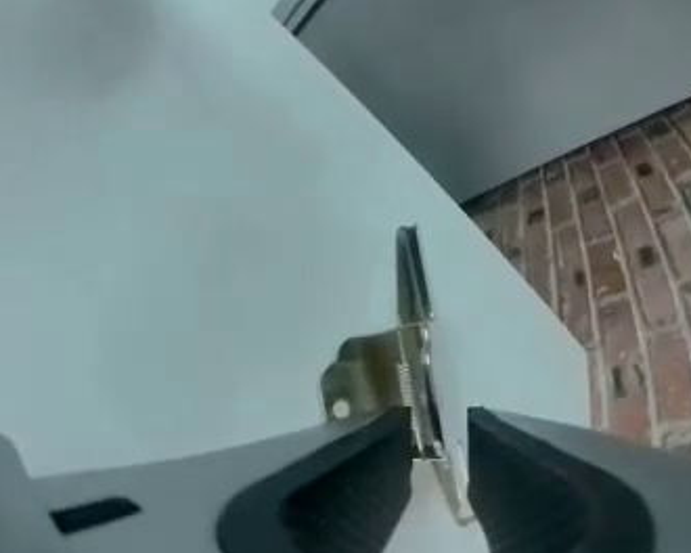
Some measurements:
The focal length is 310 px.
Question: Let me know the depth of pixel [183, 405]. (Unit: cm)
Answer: ~11.8 centimeters.

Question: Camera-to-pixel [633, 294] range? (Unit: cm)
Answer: ~31.6 centimeters.

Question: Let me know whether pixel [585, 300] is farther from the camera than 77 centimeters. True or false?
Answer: False.

